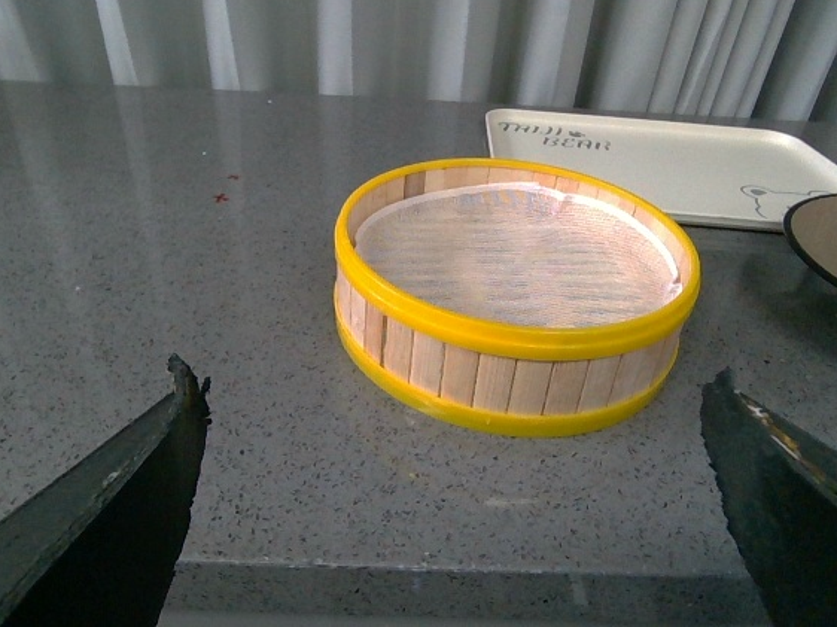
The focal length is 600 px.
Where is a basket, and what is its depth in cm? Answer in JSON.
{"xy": [517, 337], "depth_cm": 27.3}
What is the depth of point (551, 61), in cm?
75.5
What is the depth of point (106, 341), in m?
0.354
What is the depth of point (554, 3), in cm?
72.1
